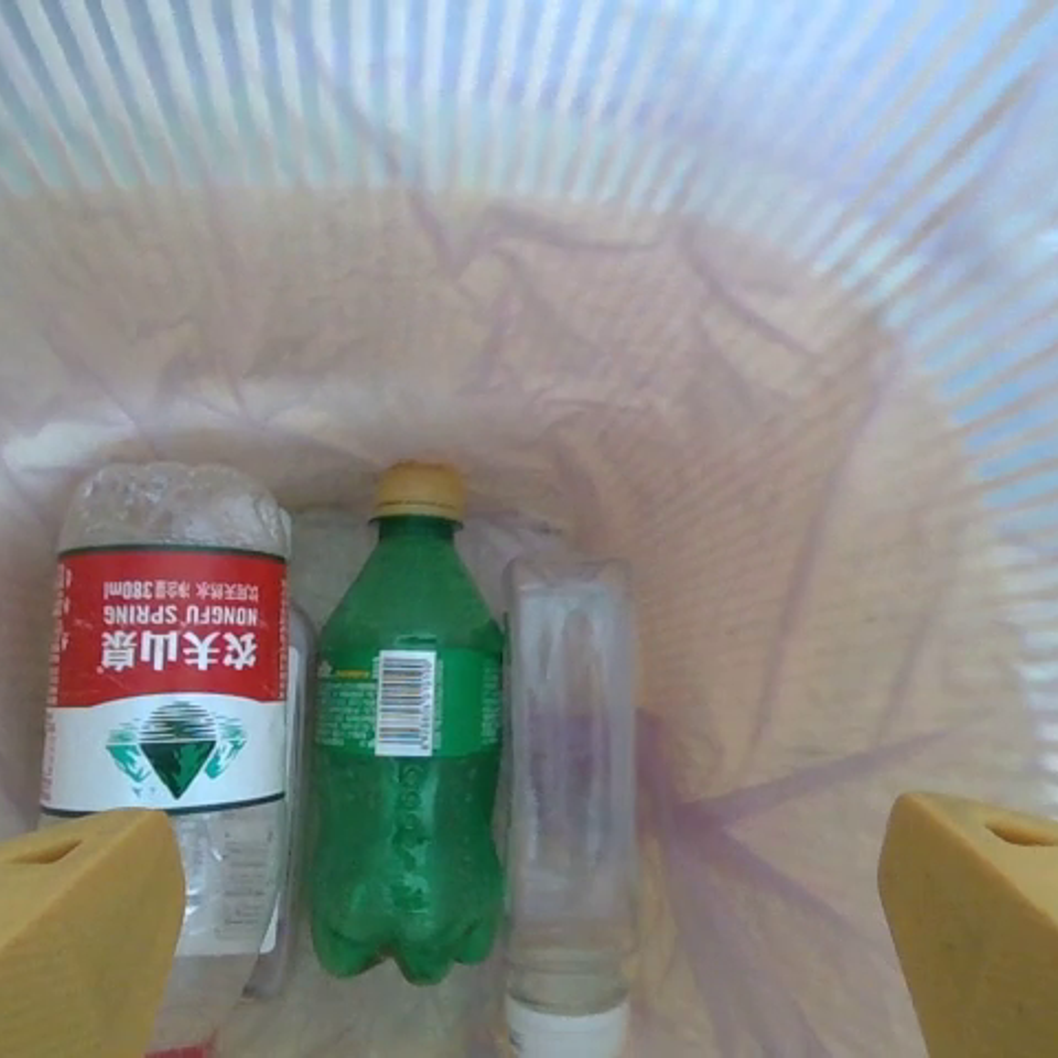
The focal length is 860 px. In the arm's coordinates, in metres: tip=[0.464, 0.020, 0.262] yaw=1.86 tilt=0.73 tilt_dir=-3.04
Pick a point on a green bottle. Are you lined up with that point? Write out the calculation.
Green bottle: at (404, 860)
Going straight down, the gripper lands at: (422, 782)
Error right in the image ≈ -0.005 m
Error up in the image ≈ -0.023 m
Image right, in the arm's axes = (cos(yaw), sin(yaw)) = (cos(1.86), sin(1.86)) = (-0.285, 0.958)
Image up, in the arm's axes = (-sin(yaw), cos(yaw)) = (-0.958, -0.285)
Move = error right × image right + error up × image up = -0.005 × (-0.285, 0.958) + (-0.023) × (-0.958, -0.285) = (0.023, 0.002) m
New position = tip + move = (0.464, 0.020) + (0.023, 0.002) = (0.487, 0.022) m
Distance to move = √(0.023² + 0.002²) = 0.023 m
Lined up (within 0.02 m)? 0.023 ≥ 0.02, so no
